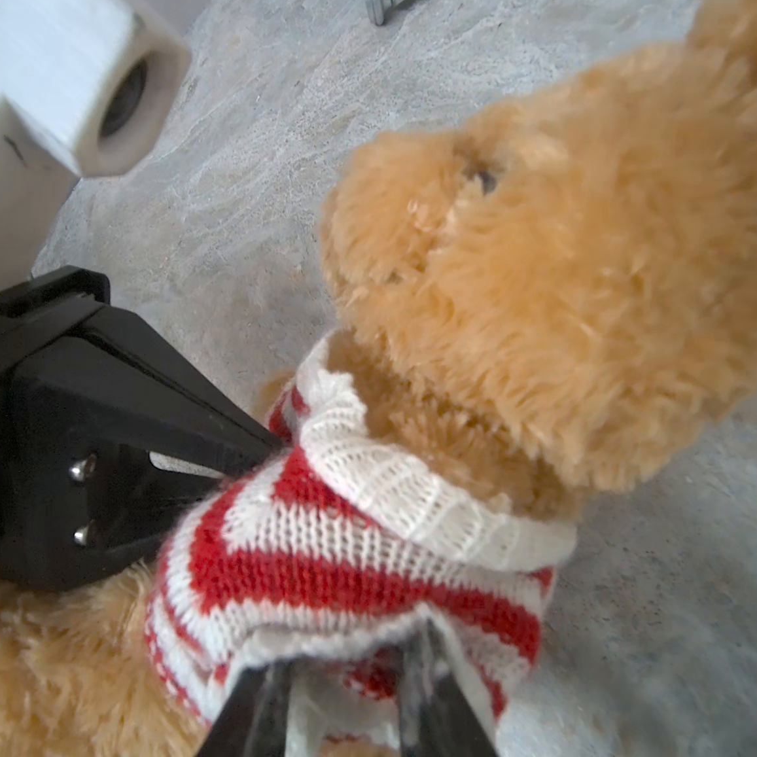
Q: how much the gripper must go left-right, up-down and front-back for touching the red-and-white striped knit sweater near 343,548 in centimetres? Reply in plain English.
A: That's 0.2 cm right, 2.8 cm up and 0.2 cm back.
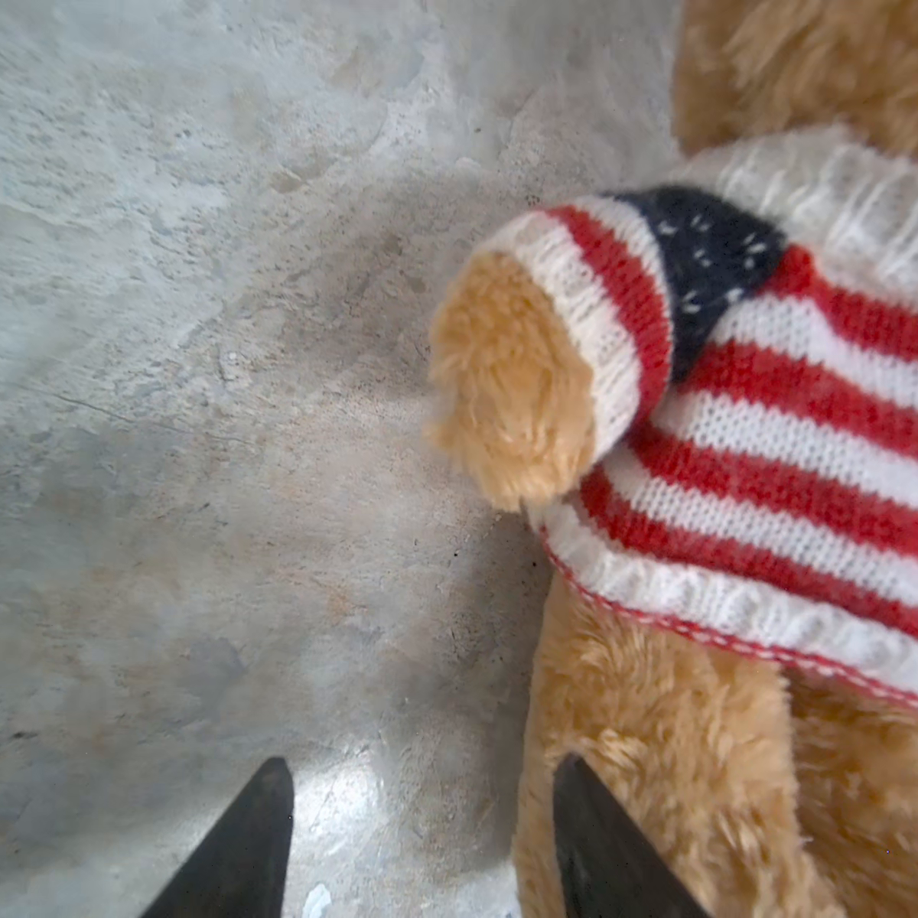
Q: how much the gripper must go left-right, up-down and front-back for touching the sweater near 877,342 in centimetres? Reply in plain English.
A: That's 8.5 cm right, 6.8 cm up and 3.3 cm forward.
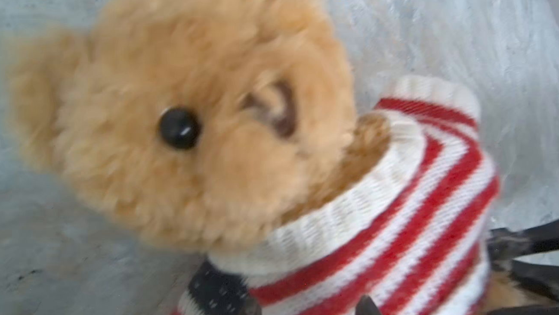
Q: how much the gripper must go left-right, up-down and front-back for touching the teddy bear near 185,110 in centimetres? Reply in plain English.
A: That's 4.2 cm left, 5.2 cm up and 3.7 cm forward.
